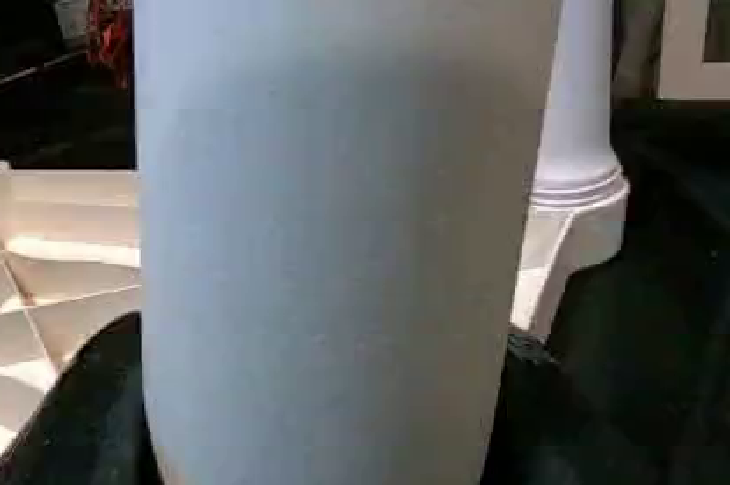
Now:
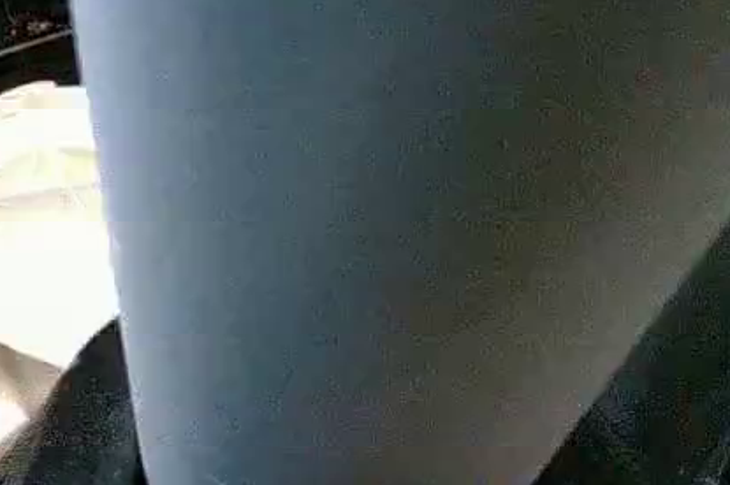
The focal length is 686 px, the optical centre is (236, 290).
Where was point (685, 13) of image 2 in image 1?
out of view
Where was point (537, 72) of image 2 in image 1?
out of view
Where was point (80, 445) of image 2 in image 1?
on the gripper
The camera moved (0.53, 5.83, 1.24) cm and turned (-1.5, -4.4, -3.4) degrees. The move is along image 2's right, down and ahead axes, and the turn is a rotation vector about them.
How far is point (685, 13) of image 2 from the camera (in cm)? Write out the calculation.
Same point in image 1: out of view, so can't triangulate
Depth ≈ 3.4 cm
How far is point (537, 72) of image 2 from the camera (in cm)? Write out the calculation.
Same point in image 1: out of view, so can't triangulate
Depth ≈ 3.6 cm
